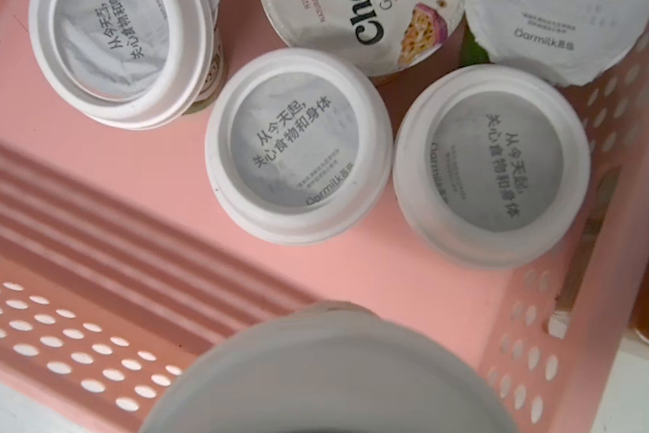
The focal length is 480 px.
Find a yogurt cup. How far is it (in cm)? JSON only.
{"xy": [298, 135], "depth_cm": 17.9}
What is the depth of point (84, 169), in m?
0.26
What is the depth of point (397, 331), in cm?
7.5
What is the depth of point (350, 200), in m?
0.17
